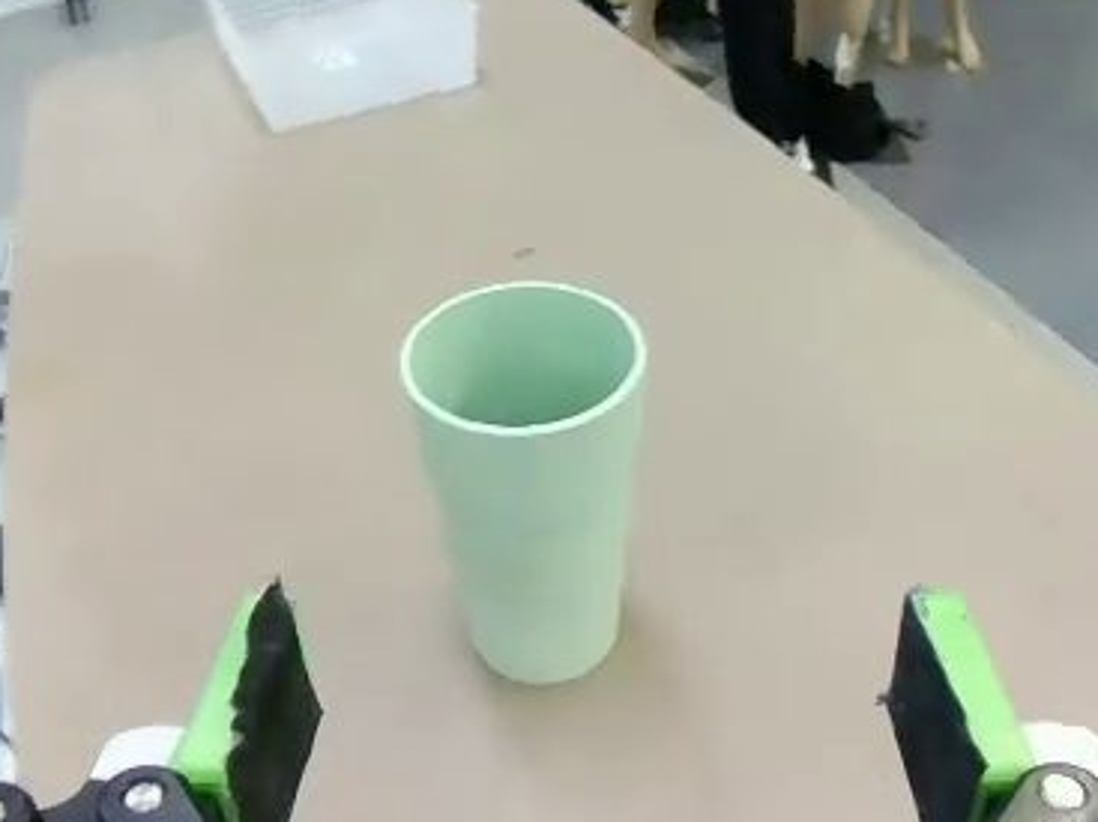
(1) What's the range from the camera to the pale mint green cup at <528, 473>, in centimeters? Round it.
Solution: Approximately 36 cm.
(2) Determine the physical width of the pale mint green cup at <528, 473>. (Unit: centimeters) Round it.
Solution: Maybe 7 cm.
